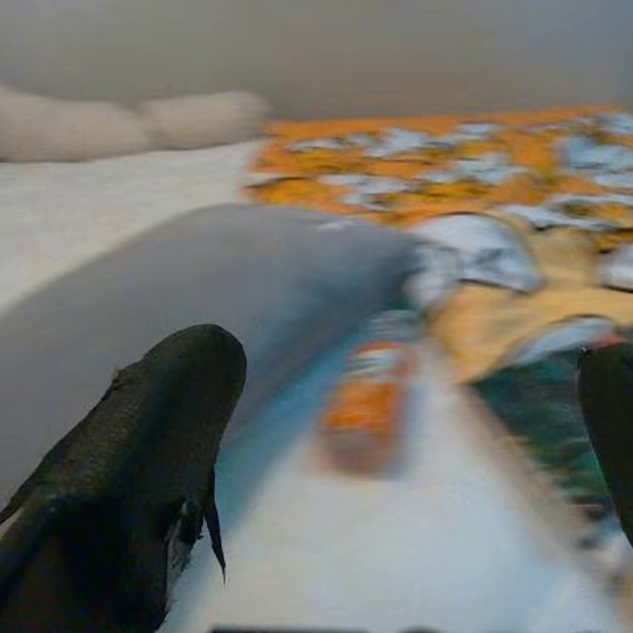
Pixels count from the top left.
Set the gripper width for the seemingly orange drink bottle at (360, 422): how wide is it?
4.7 cm
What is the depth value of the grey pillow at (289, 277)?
41.9 cm
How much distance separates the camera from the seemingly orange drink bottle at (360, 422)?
37.2 cm
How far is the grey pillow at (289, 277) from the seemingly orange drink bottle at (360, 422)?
12.6 cm
